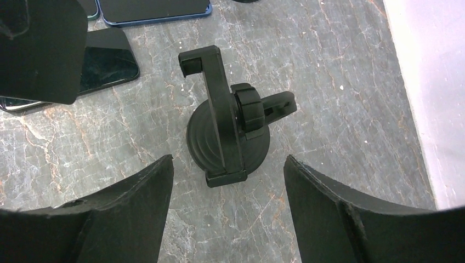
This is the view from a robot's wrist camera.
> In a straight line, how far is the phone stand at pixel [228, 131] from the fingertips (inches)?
1.2
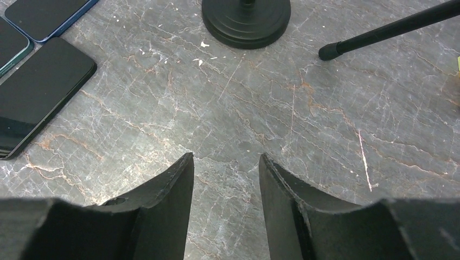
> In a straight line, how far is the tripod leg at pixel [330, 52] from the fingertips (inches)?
7.9
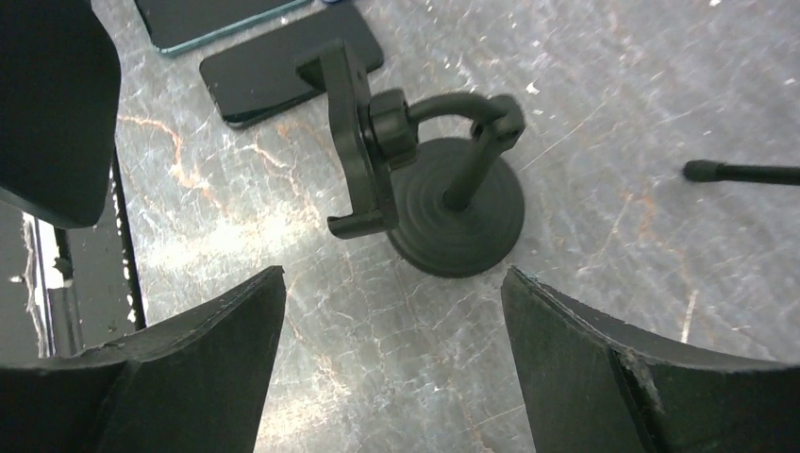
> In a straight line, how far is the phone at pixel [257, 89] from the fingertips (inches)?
10.1
